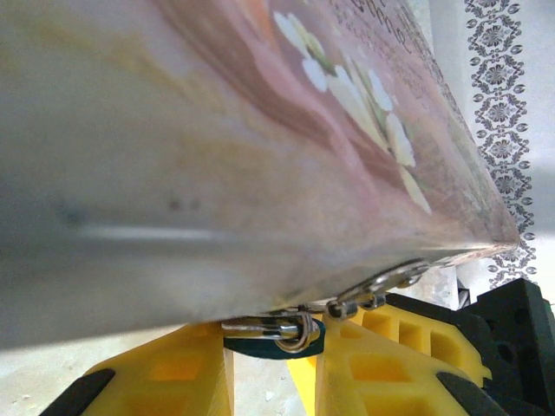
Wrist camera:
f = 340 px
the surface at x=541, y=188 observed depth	535 mm
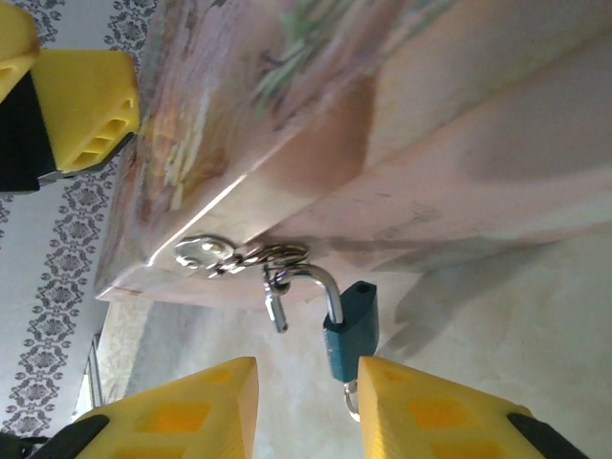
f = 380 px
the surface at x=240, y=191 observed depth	68 mm
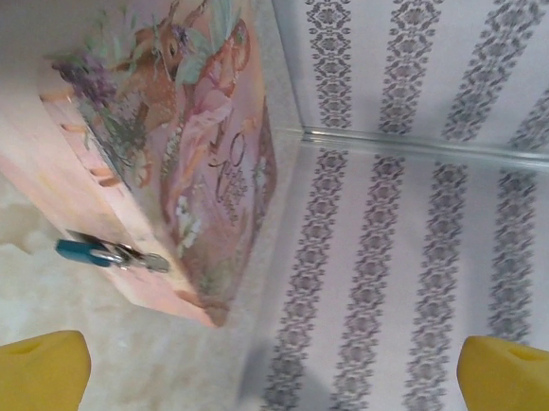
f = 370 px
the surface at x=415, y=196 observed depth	839 mm
